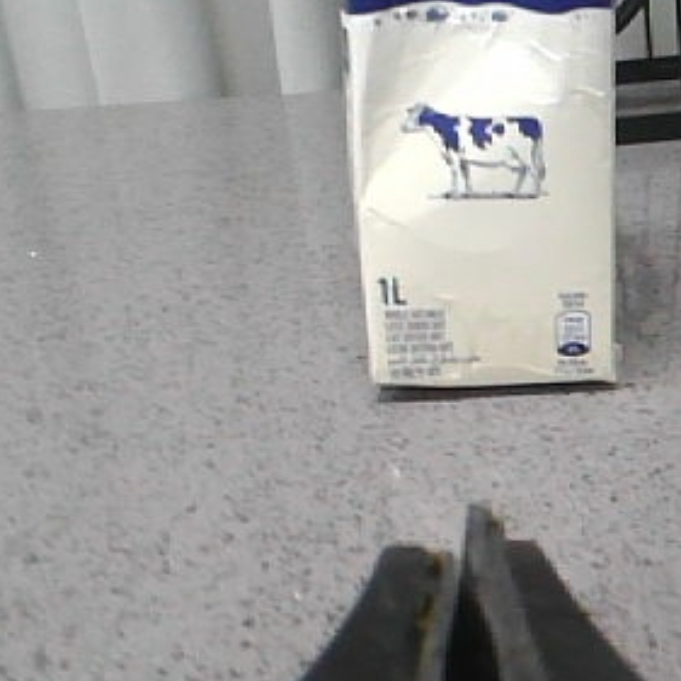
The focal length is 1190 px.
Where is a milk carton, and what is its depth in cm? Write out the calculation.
Location: (478, 18)
Opposite edges: (347, 102), (611, 102)
Apparent size = 611 - 347 = 264 px
Real size: about 7.2 cm
Distance from the camera = focal length * real size / apparent size = 1190 * 7.2 / 264 = 32.5 cm
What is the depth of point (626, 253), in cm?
46.5
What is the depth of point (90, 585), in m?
0.29
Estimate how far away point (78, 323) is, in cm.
44.5
